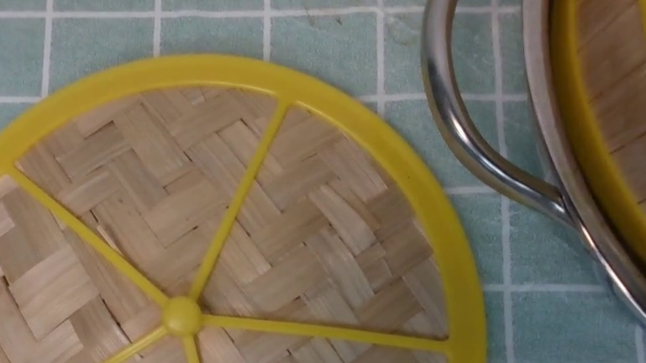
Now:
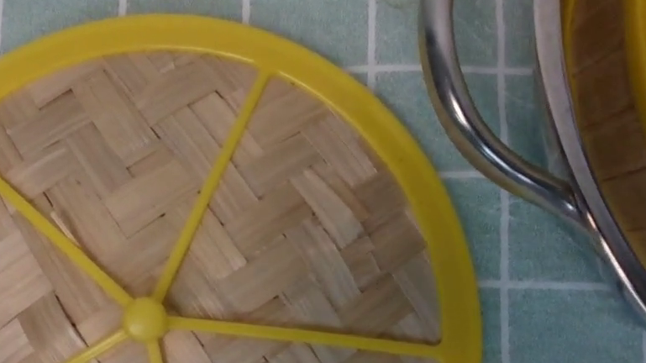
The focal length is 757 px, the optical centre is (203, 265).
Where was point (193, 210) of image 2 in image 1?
[222, 222]
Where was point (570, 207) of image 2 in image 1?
[559, 208]
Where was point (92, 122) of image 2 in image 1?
[132, 148]
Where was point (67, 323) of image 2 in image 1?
[113, 323]
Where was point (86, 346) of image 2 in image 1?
[130, 342]
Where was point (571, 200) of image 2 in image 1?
[560, 202]
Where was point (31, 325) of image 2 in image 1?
[81, 325]
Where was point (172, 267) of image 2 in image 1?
[205, 272]
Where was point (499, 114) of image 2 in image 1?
[498, 136]
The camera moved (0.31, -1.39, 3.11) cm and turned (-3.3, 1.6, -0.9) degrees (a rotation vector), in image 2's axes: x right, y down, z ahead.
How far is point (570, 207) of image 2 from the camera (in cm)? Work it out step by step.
Same point in image 1: (559, 208)
Lens distortion: small
Corrected for the turn = (559, 208) rotated by (3.3, -1.6, 0.9) degrees = (537, 170)
Disparity in y = 170 − 207 = -37 px
Pixels from centre = 170 − 265 = -95 px
Depth = (focal length × move down − pixels from centre × move ahead) / disparity = (757 × (-1.39) − (-95) × 3.11) / (-37) = (-1052.23 − (-295.45)) / (-37) = -756.78 / (-37) = 20.5 cm
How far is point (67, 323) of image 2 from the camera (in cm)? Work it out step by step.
Same point in image 1: (113, 323)
Lens distortion: small
Corrected for the turn = (113, 323) rotated by (3.3, -1.6, 0.9) degrees = (91, 278)
Disparity in y = 278 − 323 = -45 px
Pixels from centre = 278 − 265 = 13 px
Depth = (focal length × move down − pixels from centre × move ahead) / disparity = (757 × (-1.39) − 13 × 3.11) / (-45) = (-1052.23 − 40.43) / (-45) = -1092.66 / (-45) = 24.3 cm
